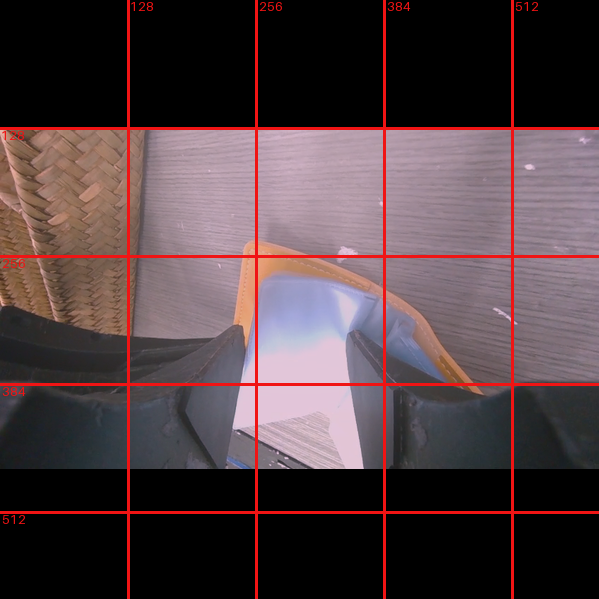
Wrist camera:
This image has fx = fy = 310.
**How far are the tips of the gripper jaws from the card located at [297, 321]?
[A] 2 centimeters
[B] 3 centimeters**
A

